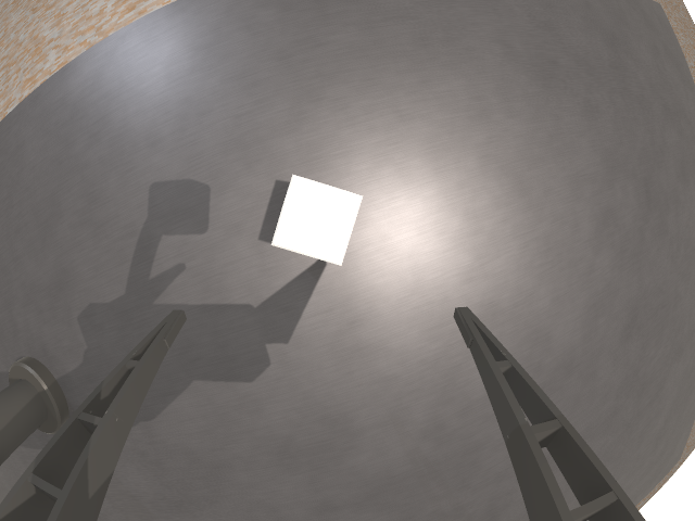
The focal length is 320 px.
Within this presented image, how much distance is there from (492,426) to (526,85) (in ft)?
1.10

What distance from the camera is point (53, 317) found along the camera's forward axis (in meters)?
0.21

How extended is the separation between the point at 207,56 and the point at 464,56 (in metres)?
0.21

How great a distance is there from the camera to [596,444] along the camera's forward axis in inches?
12.15

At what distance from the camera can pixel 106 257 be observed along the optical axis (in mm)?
212

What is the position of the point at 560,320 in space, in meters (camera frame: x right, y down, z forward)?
(0.215, 0.061, 0.266)

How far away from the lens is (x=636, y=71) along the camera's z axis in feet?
0.81

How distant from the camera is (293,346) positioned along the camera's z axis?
0.24 m

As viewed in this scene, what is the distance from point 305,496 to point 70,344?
279 mm

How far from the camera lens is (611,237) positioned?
0.865 feet

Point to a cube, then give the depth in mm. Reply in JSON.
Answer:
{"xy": [316, 219], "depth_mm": 185}

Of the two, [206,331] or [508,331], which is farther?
[508,331]

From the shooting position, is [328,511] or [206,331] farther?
[328,511]

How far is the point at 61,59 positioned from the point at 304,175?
5.388ft

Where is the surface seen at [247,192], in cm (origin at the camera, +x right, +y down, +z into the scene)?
(-7.3, -5.0, 22.1)

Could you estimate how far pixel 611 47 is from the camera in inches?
9.38

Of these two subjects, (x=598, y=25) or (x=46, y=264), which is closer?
(x=46, y=264)

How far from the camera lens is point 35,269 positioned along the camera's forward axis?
202mm
